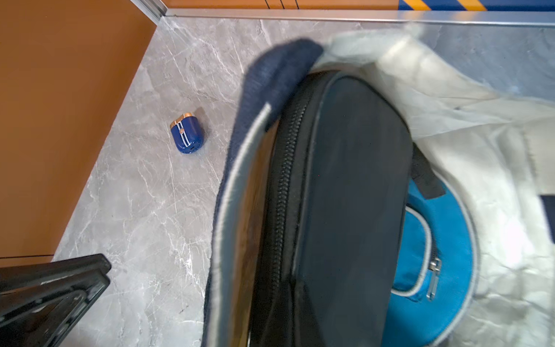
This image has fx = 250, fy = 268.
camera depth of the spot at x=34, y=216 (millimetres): 559
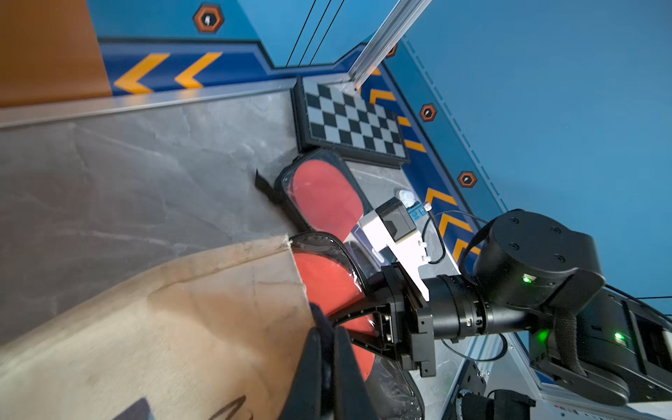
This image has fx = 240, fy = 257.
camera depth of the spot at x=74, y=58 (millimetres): 295
